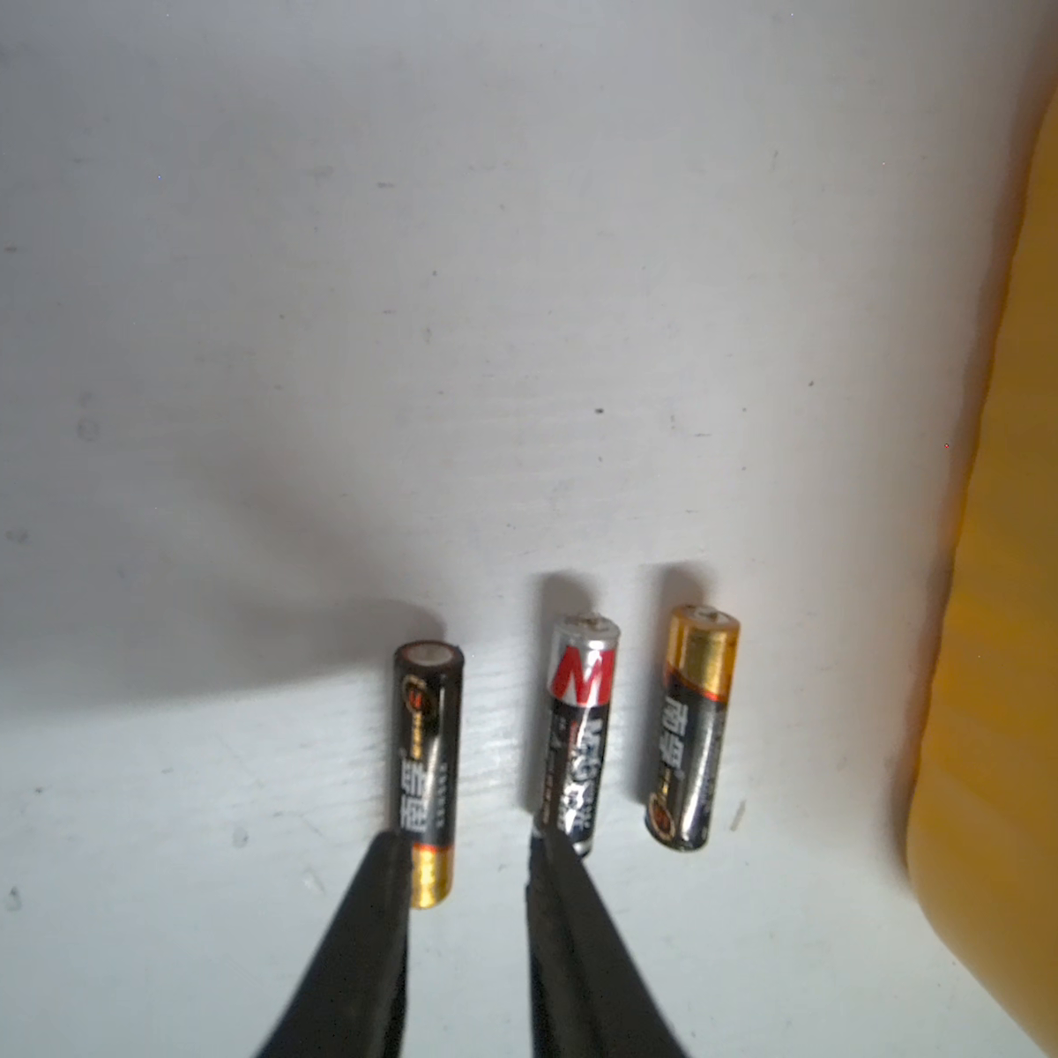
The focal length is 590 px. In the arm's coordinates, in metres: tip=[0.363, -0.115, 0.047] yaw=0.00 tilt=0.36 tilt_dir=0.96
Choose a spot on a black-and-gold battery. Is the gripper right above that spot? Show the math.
Black-and-gold battery: pixel (429, 779)
Spot straight below the gripper: (453, 777)
Offset right in the image ≈ -0.004 m
Offset up in the image ≈ 0.001 m
Image right, in the arm's axes = (cos(yaw), sin(yaw)) = (cos(0.00), sin(0.00)) = (1.000, 0.000)
Image up, in the arm's axes = (-sin(yaw), cos(yaw)) = (0.000, 1.000)
Move = offset right · image right + offset up · image up = -0.004 · (1.000, 0.000) + 0.001 · (0.000, 1.000) = (-0.004, 0.001) m
Target = tip + move = (0.363, -0.115) + (-0.004, 0.001) = (0.359, -0.114) m
Distance to move = √((-0.004)² + 0.001²) = 0.004 m
Lined up (within 0.02 m)? 0.004 < 0.02, so yes
